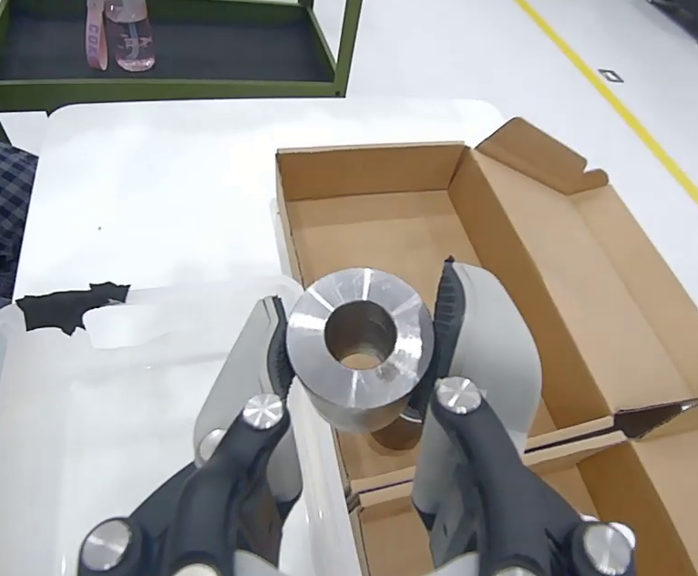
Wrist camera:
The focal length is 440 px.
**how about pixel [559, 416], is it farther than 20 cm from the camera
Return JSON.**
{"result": true}

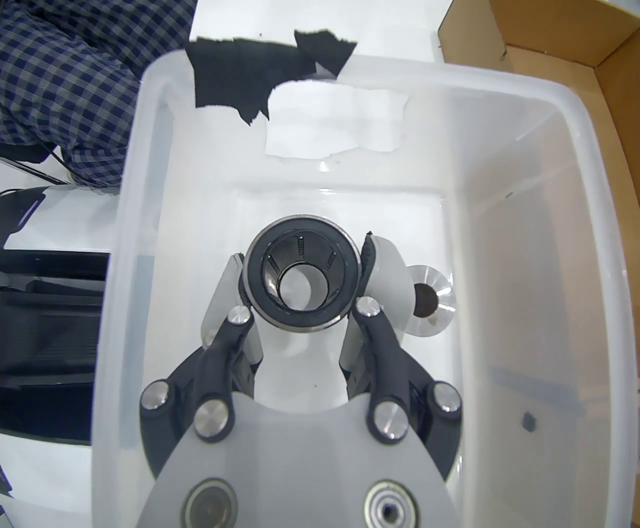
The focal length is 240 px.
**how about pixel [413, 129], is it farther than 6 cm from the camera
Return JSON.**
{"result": true}

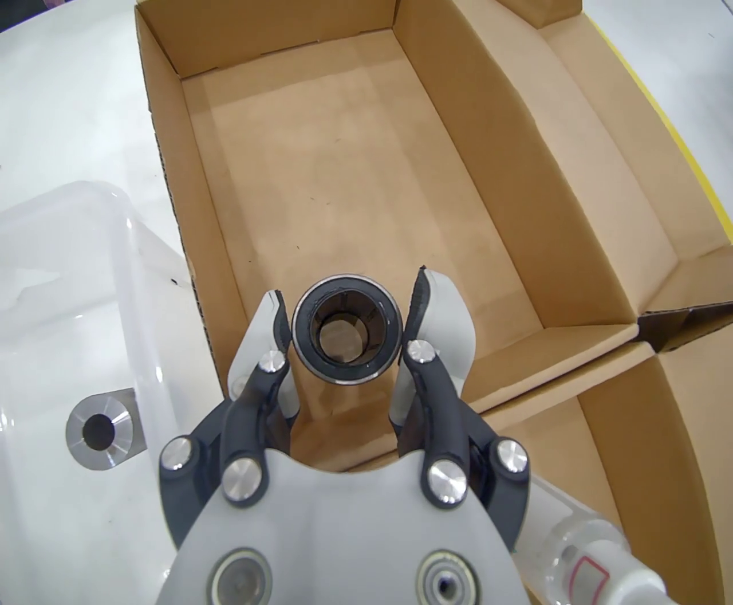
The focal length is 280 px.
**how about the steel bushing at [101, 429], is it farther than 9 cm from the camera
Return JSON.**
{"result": true}

